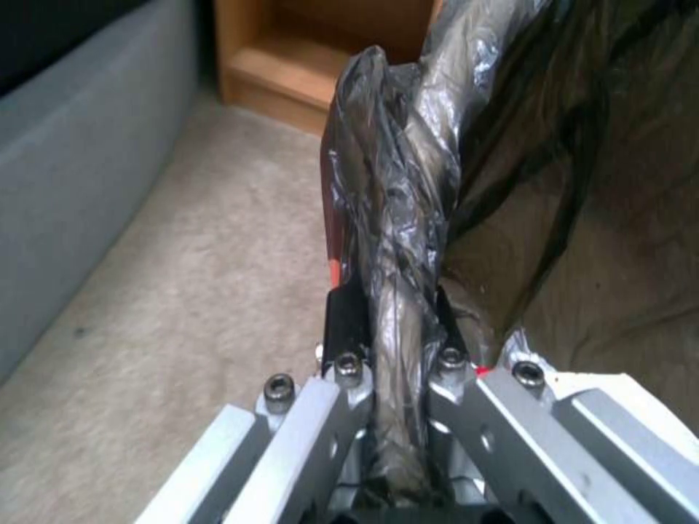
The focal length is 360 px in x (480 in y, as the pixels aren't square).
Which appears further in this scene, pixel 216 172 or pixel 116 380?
pixel 216 172

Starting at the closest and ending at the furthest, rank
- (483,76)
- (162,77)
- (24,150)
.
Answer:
1. (483,76)
2. (24,150)
3. (162,77)

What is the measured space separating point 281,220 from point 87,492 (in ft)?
1.251

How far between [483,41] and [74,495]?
0.459 metres

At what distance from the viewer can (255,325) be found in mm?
506

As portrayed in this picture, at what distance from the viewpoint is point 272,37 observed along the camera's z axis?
81.7 cm

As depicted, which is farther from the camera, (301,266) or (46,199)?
(301,266)

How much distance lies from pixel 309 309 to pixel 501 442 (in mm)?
465

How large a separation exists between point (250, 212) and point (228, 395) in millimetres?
259

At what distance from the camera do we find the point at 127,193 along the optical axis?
1.676 ft

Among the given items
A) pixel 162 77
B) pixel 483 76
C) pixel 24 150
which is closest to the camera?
pixel 483 76

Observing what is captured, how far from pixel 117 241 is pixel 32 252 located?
16.6 cm

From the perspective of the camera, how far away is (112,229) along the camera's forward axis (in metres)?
0.497

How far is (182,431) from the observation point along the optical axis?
415mm

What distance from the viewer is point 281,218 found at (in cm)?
62.5

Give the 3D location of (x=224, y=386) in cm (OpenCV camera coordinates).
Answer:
(-15.5, 11.6, 45.2)

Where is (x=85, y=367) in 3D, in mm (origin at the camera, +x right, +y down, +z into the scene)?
(-315, 92, 425)

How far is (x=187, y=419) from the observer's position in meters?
0.424

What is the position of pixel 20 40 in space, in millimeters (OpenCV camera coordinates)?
(-320, -166, 349)

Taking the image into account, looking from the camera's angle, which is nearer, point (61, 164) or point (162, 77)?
point (61, 164)

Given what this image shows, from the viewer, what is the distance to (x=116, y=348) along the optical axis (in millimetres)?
447

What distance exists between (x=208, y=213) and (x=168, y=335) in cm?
18.4

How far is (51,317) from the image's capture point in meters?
0.413
